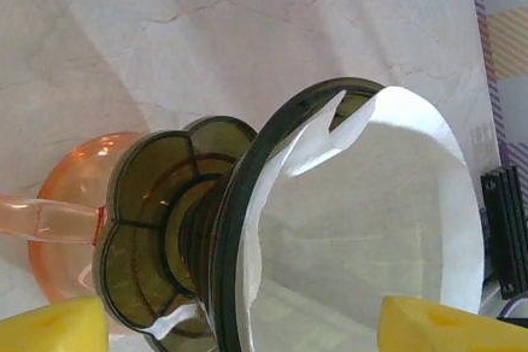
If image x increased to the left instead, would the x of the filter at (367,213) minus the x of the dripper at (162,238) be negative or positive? negative
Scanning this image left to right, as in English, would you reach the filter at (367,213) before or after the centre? after
